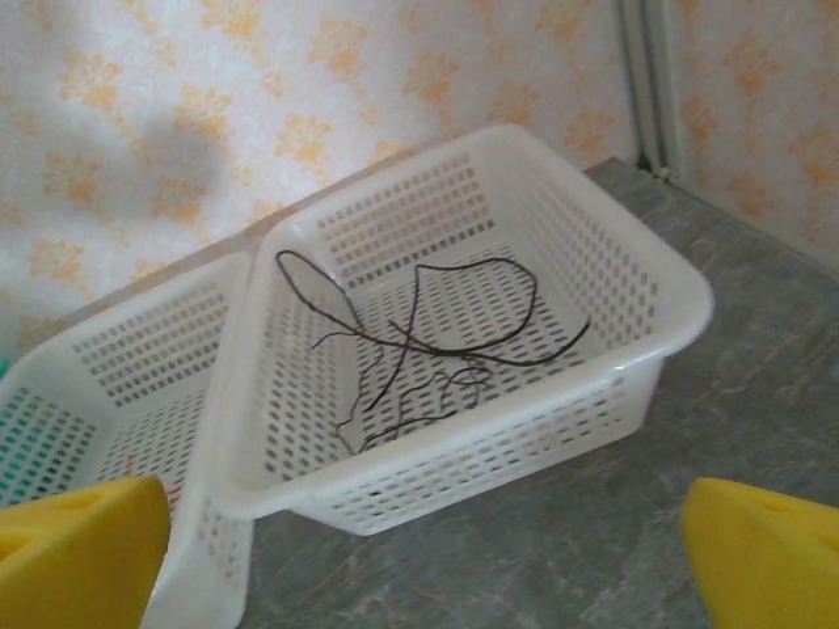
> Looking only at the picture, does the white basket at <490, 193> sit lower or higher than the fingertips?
Higher
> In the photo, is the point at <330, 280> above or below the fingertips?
Above
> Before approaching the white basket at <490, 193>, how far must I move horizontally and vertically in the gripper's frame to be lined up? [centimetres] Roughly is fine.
7 centimetres to the right / 5 centimetres down
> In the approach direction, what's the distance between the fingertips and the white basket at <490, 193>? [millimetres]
Approximately 440 millimetres
